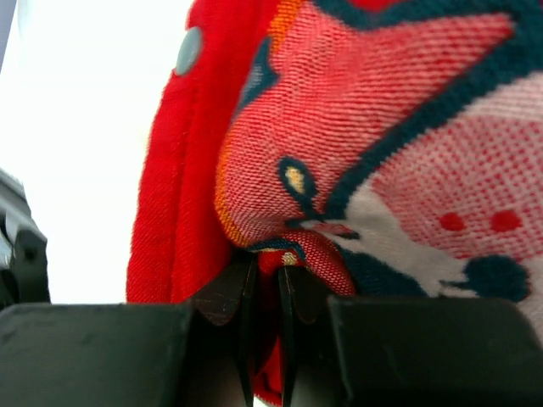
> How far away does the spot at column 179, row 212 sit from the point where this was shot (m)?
0.120
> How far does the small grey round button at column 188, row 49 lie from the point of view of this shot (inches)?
4.6
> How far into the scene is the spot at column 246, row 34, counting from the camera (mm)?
111
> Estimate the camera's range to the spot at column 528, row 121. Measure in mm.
70
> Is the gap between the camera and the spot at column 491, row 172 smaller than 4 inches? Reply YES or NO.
YES
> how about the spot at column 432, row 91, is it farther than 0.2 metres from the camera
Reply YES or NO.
NO
